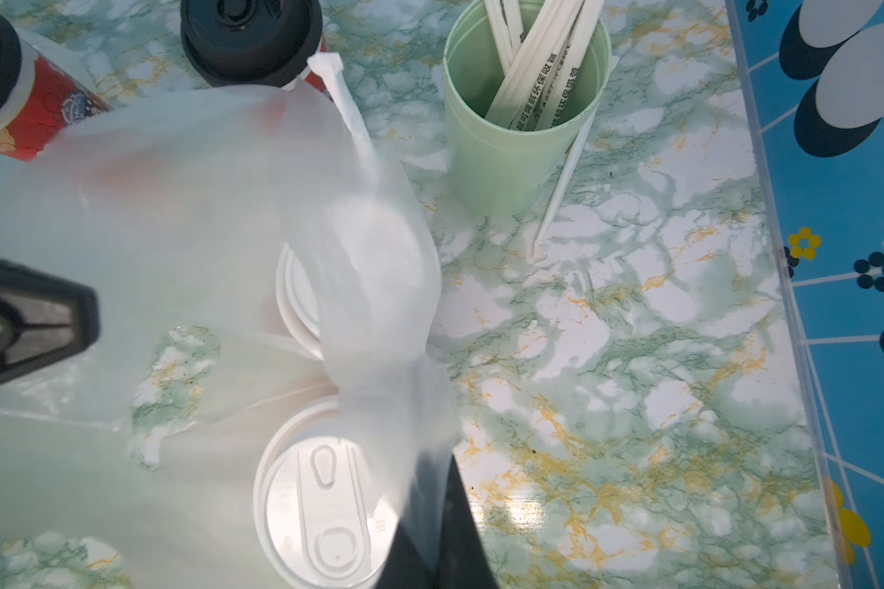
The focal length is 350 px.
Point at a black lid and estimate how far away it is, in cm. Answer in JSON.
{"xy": [251, 13], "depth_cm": 20.7}
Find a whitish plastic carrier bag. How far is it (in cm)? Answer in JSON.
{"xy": [153, 495], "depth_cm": 33.9}
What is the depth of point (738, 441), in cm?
32.5
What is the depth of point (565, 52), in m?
0.25
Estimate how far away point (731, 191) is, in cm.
36.6
